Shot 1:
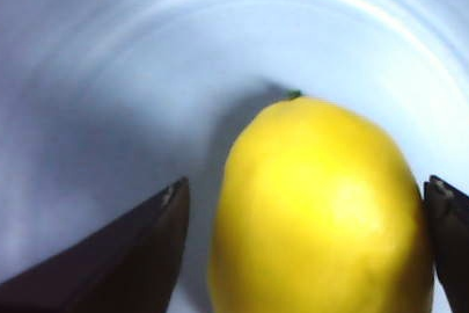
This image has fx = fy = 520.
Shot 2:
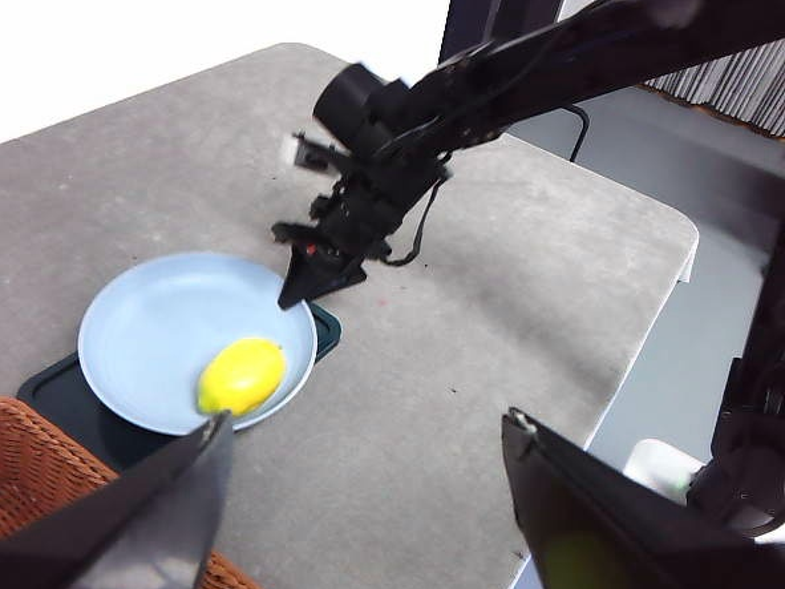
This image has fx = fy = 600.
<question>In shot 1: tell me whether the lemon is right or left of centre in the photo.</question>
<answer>right</answer>
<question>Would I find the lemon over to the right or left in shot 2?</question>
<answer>left</answer>
